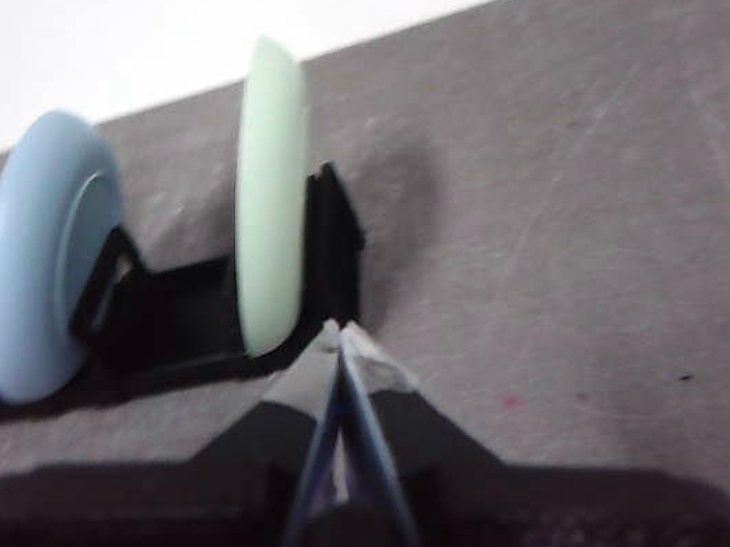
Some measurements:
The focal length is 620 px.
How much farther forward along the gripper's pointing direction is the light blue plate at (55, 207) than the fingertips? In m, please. 0.222
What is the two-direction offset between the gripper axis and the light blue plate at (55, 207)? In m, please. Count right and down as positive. (-0.163, 0.049)
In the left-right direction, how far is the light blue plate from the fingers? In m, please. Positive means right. -0.163
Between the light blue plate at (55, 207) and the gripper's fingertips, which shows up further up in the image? the light blue plate at (55, 207)
